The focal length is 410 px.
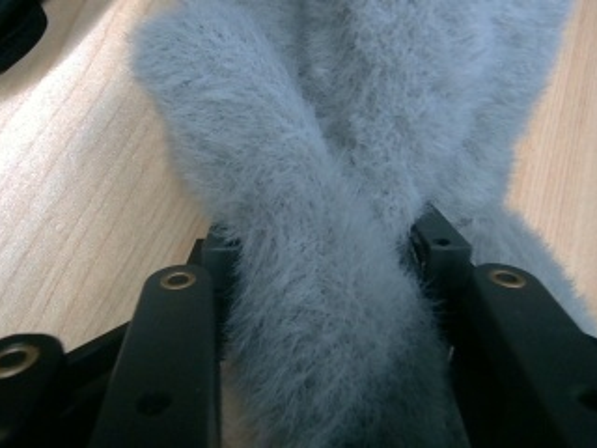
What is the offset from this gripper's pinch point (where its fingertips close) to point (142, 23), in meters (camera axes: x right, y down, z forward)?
(-0.054, -0.066, 0.006)

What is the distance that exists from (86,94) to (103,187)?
28mm

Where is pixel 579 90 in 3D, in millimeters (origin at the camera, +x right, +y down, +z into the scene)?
(127, -60, 184)

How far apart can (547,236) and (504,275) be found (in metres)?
0.096

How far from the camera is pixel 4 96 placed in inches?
4.05

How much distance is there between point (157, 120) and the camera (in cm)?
10.9

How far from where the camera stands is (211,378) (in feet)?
0.178

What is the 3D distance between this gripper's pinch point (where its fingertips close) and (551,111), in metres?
0.130

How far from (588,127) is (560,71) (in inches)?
1.10

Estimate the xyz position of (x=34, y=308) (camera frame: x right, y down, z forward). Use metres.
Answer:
(-0.063, 0.020, 0.095)

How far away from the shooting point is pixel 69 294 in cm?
9.8

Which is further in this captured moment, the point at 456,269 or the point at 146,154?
the point at 146,154

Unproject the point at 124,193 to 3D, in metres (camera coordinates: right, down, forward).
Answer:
(-0.047, -0.008, 0.108)

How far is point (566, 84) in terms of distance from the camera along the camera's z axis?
18.2 centimetres

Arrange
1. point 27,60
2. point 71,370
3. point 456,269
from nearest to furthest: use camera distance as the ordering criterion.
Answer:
point 71,370
point 456,269
point 27,60

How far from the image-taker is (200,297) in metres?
0.071

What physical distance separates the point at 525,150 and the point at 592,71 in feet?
0.225

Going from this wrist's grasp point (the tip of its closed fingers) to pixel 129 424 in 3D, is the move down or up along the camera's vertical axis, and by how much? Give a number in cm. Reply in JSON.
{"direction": "down", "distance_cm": 1.7}

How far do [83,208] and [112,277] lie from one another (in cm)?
2.0

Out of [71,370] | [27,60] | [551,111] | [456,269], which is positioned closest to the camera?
[71,370]

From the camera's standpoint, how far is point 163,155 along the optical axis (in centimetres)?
10.9

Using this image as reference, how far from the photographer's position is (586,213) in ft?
0.550

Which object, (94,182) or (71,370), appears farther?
(94,182)

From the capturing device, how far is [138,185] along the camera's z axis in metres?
0.110

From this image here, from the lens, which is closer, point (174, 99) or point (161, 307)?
point (161, 307)

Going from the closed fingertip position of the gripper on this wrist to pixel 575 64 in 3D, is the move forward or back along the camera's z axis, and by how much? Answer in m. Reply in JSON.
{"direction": "forward", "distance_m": 0.075}
